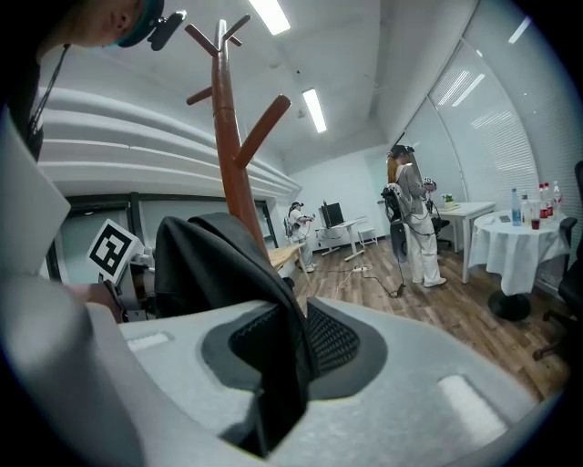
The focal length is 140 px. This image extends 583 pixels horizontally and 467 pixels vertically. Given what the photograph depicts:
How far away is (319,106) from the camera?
1.874 meters

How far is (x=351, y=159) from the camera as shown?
3.571 metres

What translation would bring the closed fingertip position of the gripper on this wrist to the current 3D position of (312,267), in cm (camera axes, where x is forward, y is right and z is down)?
(291.4, 43.1, 77.7)

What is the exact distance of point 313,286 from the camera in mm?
2245

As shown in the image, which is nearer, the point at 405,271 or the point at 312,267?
the point at 405,271

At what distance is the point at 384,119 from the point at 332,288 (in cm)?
438.6

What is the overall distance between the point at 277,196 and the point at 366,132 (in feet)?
10.771

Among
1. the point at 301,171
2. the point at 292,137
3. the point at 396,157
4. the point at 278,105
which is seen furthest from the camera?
the point at 301,171

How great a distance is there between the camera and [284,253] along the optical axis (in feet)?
5.729

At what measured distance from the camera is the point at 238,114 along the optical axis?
2085mm

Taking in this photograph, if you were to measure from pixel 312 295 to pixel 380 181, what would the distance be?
348.0cm

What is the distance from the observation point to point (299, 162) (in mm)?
4117

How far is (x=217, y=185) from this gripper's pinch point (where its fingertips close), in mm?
2101

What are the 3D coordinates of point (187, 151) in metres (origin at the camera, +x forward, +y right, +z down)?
(1.074, -1.085, -0.802)

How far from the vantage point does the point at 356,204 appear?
3690mm

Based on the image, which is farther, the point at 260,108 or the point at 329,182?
the point at 329,182

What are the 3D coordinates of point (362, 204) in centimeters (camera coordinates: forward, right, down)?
(363.7, 193.0, -74.2)

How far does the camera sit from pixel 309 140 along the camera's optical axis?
379.7 cm

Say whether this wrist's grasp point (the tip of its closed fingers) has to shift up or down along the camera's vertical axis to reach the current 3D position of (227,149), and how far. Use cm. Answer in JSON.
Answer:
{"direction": "up", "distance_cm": 15.5}

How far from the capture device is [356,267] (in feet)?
7.846

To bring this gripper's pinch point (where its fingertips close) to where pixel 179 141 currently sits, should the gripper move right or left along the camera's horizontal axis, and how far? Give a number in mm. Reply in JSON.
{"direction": "left", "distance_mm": 1077}

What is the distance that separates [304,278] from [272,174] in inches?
86.66

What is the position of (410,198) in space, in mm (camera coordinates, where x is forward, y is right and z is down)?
(1157, 1205, -337)

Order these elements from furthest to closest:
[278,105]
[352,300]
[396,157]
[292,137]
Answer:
1. [292,137]
2. [352,300]
3. [396,157]
4. [278,105]

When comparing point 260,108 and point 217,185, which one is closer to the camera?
point 217,185

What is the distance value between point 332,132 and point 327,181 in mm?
1553

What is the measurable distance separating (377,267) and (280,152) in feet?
13.752
